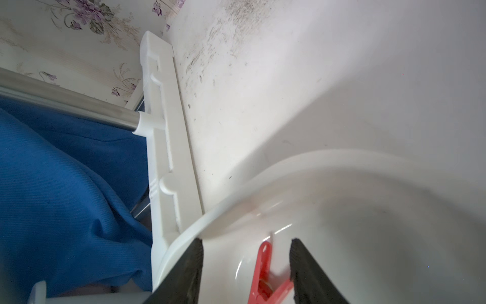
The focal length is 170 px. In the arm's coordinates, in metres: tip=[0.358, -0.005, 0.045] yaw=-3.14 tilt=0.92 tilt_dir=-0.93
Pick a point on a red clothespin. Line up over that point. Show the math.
Red clothespin: at (264, 274)
Where the gripper would land: (278, 235)
Gap right in the picture ≈ -0.011 m
Gap up in the picture ≈ -0.025 m
Picture right, in the arm's axes = (cos(yaw), sin(yaw)) = (cos(-3.14), sin(-3.14)) = (-1.000, -0.002)
Picture up, in the arm's axes = (-sin(yaw), cos(yaw)) = (0.002, -1.000)
Move = gap right × picture right + gap up × picture up = -0.011 × (-1.000, -0.002) + (-0.025) × (0.002, -1.000) = (0.011, 0.025) m
Goal = tip + move = (0.358, -0.005) + (0.011, 0.025) = (0.369, 0.020) m
Distance to move = √(0.011² + 0.025²) = 0.027 m
Lined up to begin with (within 0.02 m)? 0.027 ≥ 0.02, so no
